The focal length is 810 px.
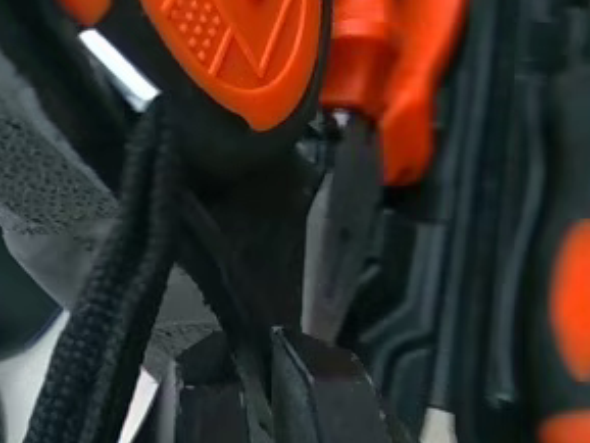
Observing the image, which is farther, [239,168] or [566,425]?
[566,425]

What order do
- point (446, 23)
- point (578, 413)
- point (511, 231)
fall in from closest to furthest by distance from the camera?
1. point (578, 413)
2. point (511, 231)
3. point (446, 23)

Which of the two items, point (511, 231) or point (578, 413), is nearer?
point (578, 413)

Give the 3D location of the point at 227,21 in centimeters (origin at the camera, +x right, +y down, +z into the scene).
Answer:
(-0.8, -2.3, 9.8)

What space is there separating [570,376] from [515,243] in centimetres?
3.5

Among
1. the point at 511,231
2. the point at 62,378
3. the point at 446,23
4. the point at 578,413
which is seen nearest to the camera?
the point at 62,378

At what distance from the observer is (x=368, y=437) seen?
2.76 inches

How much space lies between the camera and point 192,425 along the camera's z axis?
0.233ft

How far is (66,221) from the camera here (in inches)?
3.42

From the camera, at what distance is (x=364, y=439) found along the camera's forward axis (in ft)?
0.228

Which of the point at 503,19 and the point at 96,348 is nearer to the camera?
the point at 96,348

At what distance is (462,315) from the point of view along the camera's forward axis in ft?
0.517

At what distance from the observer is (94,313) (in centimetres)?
6.9

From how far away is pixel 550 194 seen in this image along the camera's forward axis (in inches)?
6.48

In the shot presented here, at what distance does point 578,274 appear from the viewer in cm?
14.4

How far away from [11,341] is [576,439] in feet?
1.077

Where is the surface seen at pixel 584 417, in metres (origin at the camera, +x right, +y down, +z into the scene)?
(0.045, 0.031, 0.129)

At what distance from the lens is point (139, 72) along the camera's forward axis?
0.267ft

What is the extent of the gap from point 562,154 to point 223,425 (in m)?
0.116

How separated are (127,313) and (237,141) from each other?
3.3cm

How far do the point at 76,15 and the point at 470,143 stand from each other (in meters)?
0.122

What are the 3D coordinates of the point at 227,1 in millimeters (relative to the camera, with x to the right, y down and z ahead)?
(-8, -26, 99)

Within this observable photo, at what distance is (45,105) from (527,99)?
0.135 metres
